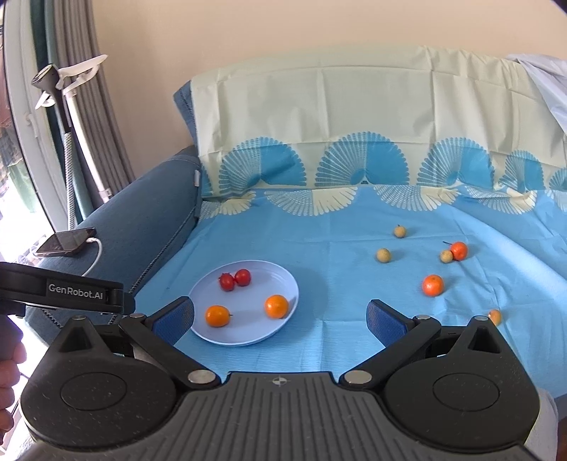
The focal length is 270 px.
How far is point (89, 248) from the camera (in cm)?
39.1
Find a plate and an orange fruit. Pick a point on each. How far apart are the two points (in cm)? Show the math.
Plate: at (248, 325), depth ~ 40.7 cm
Orange fruit: at (276, 306), depth ~ 40.2 cm
Offset in the image plane ~ 5.6 cm
Depth offset = 40.7 - 40.2 = 0.5 cm
Straight-line distance = sqrt(offset in the image plane**2 + depth offset**2) = sqrt(5.6**2 + 0.5**2) = 5.6 cm
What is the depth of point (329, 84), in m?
0.62
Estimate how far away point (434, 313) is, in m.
0.35
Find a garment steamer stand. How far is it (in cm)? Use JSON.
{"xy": [81, 69], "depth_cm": 51.5}
